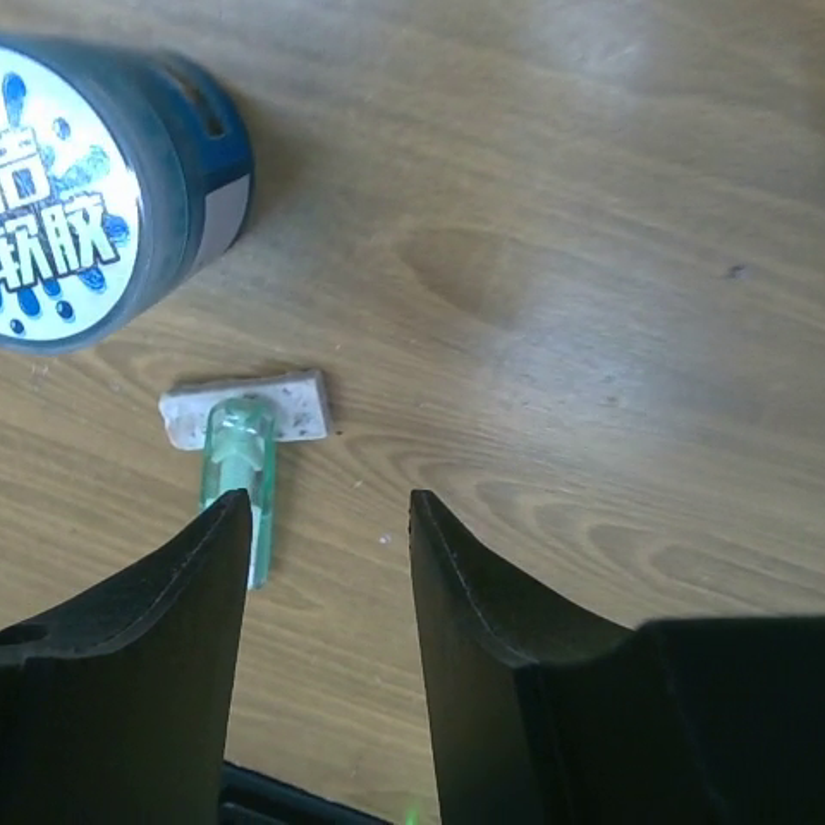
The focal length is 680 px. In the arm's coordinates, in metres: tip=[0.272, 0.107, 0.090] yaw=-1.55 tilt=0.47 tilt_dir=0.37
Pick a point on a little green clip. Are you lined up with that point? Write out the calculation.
Little green clip: at (243, 461)
Where the gripper would land: (375, 379)
Gap right in the picture ≈ -0.039 m
Gap up in the picture ≈ -0.021 m
Picture right, in the arm's axes = (cos(yaw), sin(yaw)) = (cos(-1.55), sin(-1.55)) = (0.021, -1.000)
Picture up, in the arm's axes = (-sin(yaw), cos(yaw)) = (1.000, 0.021)
Move = gap right × picture right + gap up × picture up = -0.039 × (0.021, -1.000) + (-0.021) × (1.000, 0.021) = (-0.022, 0.039) m
Goal = tip + move = (0.272, 0.107) + (-0.022, 0.039) = (0.250, 0.146) m
Length of the move = √((-0.022)² + 0.039²) = 0.045 m
Lined up (within 0.02 m)? 0.045 ≥ 0.02, so no
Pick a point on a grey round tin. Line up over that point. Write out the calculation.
Grey round tin: at (42, 181)
Where the gripper would land: (375, 379)
Gap right in the picture ≈ -0.058 m
Gap up in the picture ≈ 0.067 m
Picture right, in the arm's axes = (cos(yaw), sin(yaw)) = (cos(-1.55), sin(-1.55)) = (0.021, -1.000)
Picture up, in the arm's axes = (-sin(yaw), cos(yaw)) = (1.000, 0.021)
Move = gap right × picture right + gap up × picture up = -0.058 × (0.021, -1.000) + 0.067 × (1.000, 0.021) = (0.066, 0.059) m
Goal = tip + move = (0.272, 0.107) + (0.066, 0.059) = (0.338, 0.166) m
Length of the move = √(0.066² + 0.059²) = 0.089 m
Lined up before moving (within 0.02 m)? 0.089 ≥ 0.02, so no
